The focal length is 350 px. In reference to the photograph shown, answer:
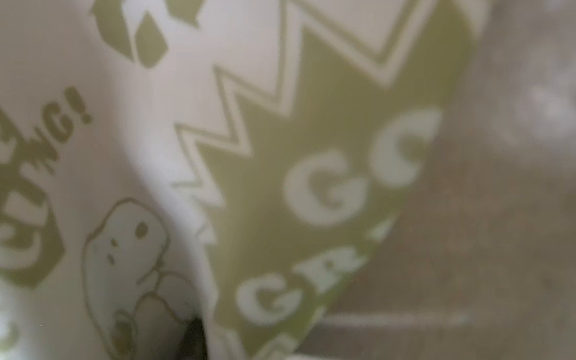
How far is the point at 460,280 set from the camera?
7.0 centimetres

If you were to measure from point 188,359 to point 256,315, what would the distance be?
0.079ft

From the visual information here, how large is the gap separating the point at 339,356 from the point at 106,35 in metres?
0.083

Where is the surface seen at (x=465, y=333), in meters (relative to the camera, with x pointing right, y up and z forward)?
(0.032, -0.026, 0.076)

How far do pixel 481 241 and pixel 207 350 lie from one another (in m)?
0.054

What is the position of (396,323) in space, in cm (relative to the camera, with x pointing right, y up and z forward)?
(2.1, -2.6, 8.0)

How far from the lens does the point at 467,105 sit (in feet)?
0.175

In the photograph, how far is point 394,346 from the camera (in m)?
0.083

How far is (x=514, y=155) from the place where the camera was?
0.056 meters

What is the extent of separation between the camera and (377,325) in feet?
0.268

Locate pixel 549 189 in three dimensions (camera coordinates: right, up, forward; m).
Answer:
(0.035, -0.001, 0.057)

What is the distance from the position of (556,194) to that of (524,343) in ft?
0.096

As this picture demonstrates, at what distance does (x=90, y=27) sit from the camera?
0.181ft

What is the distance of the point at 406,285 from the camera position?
0.074 meters

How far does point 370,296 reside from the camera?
7.8 centimetres

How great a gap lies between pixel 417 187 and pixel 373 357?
4.3 centimetres

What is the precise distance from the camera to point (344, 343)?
0.288 ft
